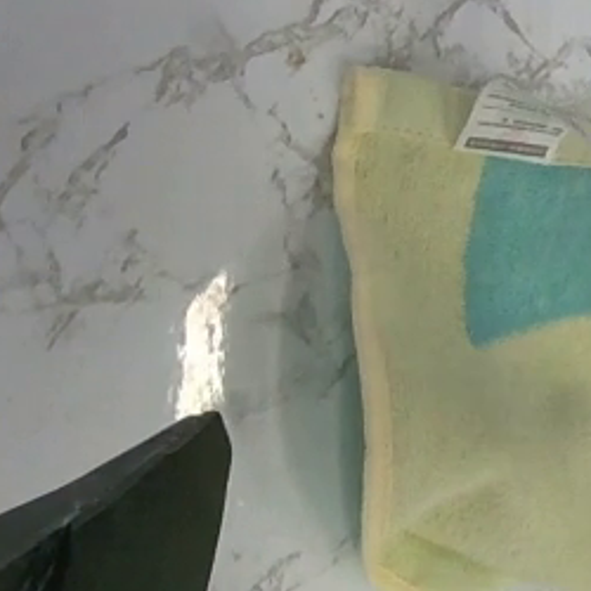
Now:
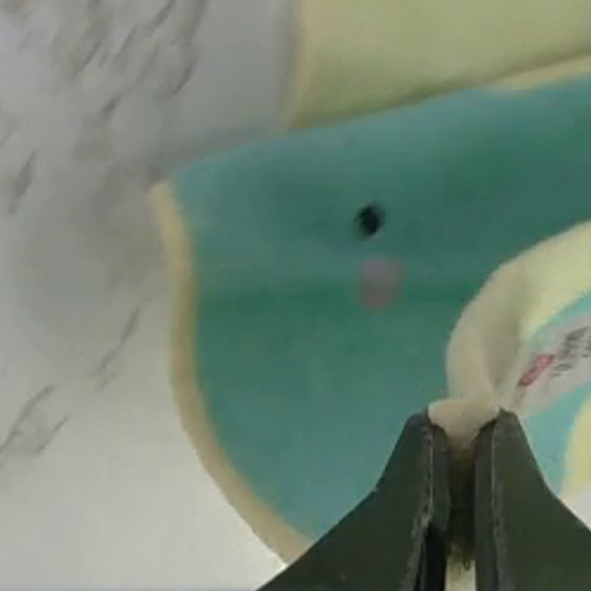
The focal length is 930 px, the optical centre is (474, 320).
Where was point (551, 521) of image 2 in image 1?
on the gripper
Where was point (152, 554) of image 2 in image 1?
out of view
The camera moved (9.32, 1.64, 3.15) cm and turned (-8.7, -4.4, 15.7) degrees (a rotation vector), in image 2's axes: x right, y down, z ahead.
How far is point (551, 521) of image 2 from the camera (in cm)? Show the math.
Match in image 1: it moves with the camera, so can't triangulate
Estimated depth ≈ 9.9 cm
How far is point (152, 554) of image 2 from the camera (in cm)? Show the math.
Match in image 1: out of view, so can't triangulate
Estimated depth ≈ 25.6 cm
